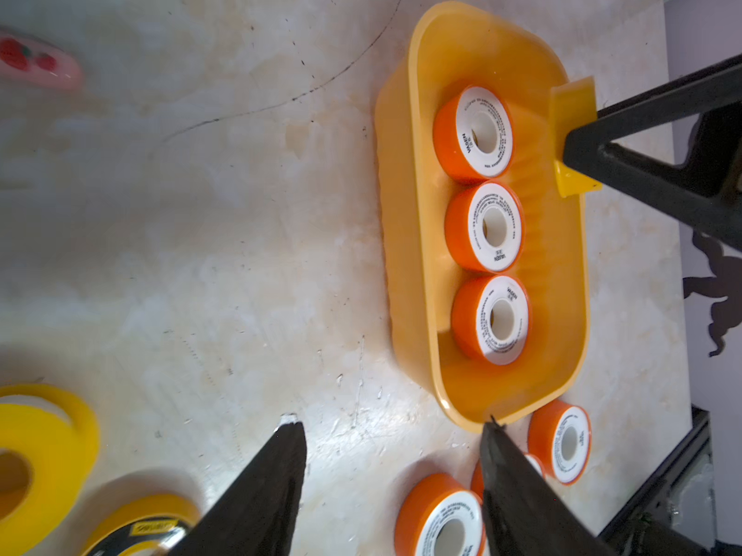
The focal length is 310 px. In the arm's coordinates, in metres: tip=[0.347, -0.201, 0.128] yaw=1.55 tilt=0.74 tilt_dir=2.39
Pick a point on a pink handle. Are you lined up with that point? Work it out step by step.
Pink handle: pixel (16, 56)
Spot straight below the gripper: (290, 365)
Error right in the picture ≈ -0.115 m
Error up in the picture ≈ 0.132 m
Picture right, in the arm's axes = (cos(yaw), sin(yaw)) = (cos(1.55), sin(1.55)) = (0.021, 1.000)
Picture up, in the arm's axes = (-sin(yaw), cos(yaw)) = (-1.000, 0.021)
Move = error right × picture right + error up × picture up = -0.115 × (0.021, 1.000) + 0.132 × (-1.000, 0.021) = (-0.134, -0.112) m
Goal = tip + move = (0.347, -0.201) + (-0.134, -0.112) = (0.213, -0.313) m
Length of the move = √((-0.134)² + (-0.112)²) = 0.175 m
Lined up (within 0.02 m)? 0.175 ≥ 0.02, so no
